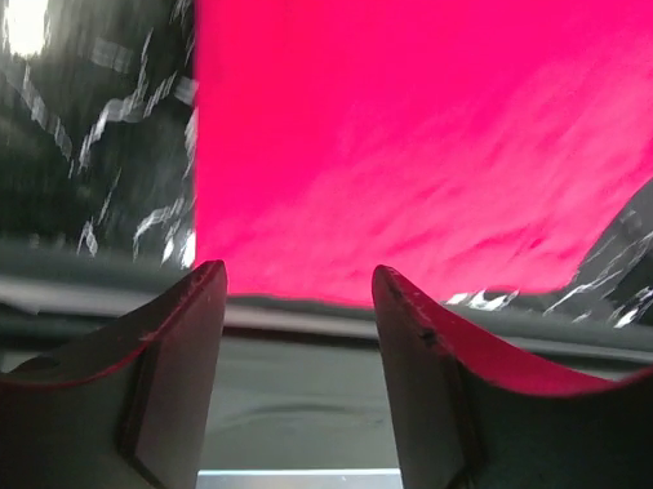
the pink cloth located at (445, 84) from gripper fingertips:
90 mm
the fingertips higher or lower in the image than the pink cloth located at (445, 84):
lower
